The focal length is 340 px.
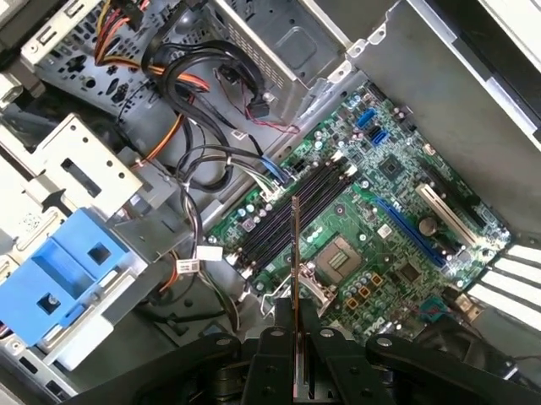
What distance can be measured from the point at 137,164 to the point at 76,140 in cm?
9.7

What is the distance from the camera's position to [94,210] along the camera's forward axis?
0.203 metres

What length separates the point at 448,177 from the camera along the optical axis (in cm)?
36.0

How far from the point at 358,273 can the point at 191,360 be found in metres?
0.295

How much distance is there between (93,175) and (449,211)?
33.0cm

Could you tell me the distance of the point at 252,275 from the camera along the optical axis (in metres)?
0.340

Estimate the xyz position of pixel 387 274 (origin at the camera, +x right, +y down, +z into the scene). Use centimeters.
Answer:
(12.8, 7.5, 36.6)

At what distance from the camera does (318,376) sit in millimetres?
101

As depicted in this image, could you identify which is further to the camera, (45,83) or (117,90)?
(117,90)

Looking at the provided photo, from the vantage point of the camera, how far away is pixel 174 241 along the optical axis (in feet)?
0.867

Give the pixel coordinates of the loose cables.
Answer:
(177,71)

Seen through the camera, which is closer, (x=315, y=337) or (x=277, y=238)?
(x=315, y=337)

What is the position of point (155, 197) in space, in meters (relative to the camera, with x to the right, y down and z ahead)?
(-0.106, -0.008, 0.305)

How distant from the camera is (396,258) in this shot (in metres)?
0.365

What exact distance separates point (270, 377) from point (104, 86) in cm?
27.9

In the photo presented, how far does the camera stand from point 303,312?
5.52 inches

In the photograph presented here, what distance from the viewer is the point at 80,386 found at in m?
0.211

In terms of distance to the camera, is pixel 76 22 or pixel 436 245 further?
pixel 436 245
